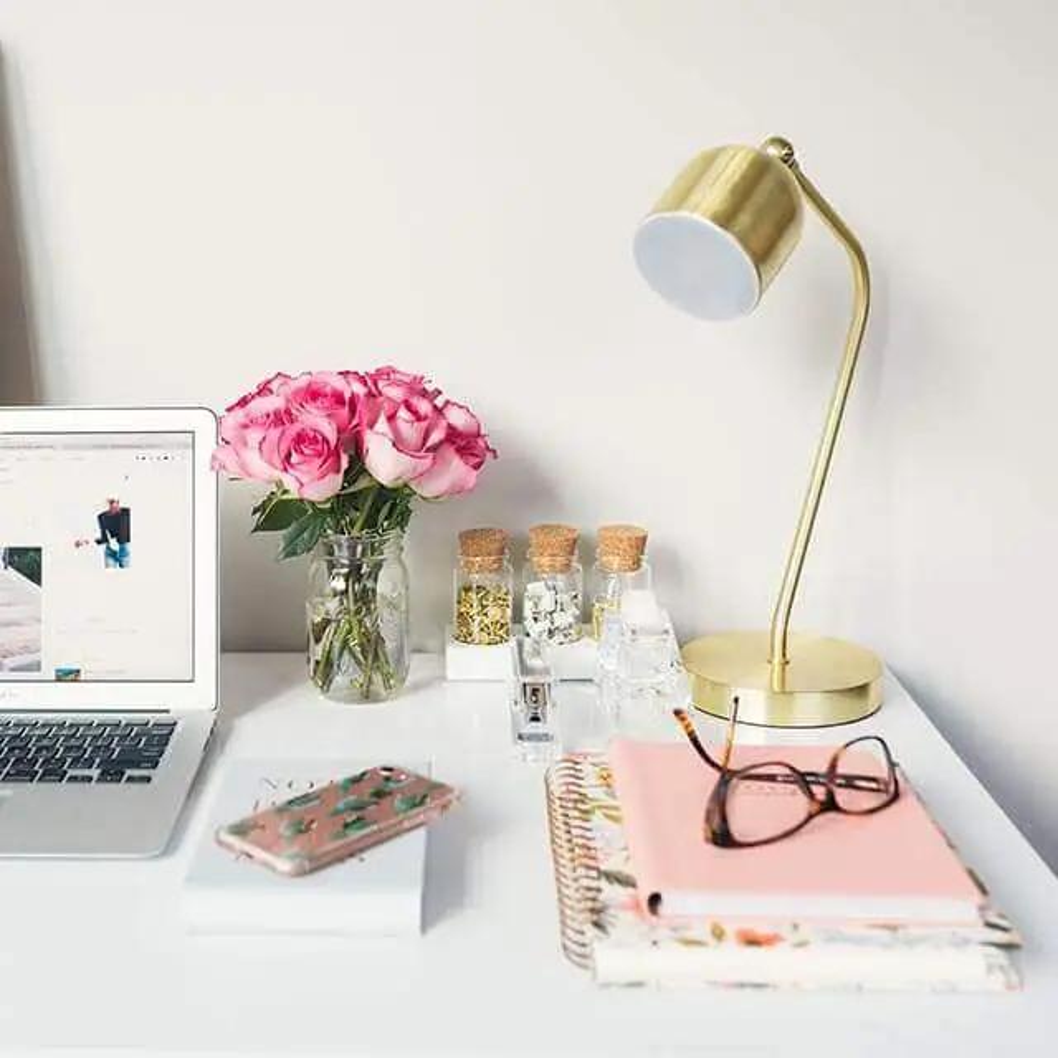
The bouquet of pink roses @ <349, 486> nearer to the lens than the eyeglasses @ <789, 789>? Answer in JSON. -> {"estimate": false}
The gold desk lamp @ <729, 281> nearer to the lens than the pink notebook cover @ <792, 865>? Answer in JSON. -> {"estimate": false}
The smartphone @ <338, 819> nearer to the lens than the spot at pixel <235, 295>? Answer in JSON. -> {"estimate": true}
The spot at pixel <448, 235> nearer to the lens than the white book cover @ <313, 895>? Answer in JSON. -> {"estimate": false}
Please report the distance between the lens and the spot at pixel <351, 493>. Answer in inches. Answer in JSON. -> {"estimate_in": 56.4}
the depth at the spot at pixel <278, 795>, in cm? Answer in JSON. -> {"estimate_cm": 123.1}
